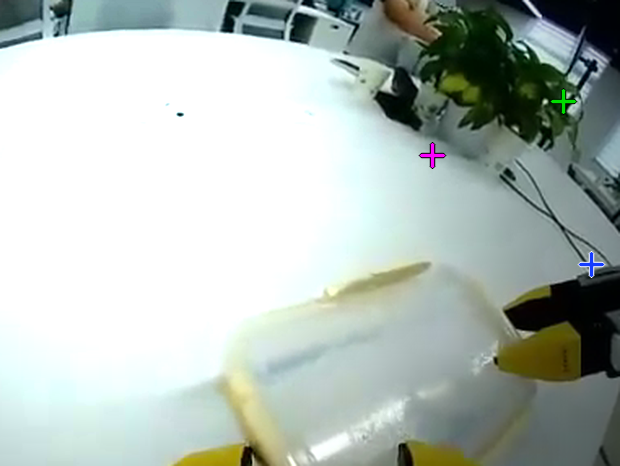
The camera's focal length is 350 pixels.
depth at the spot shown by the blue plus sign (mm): 578
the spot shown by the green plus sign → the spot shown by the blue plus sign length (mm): 361
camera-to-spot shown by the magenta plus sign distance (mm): 587
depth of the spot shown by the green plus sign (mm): 515
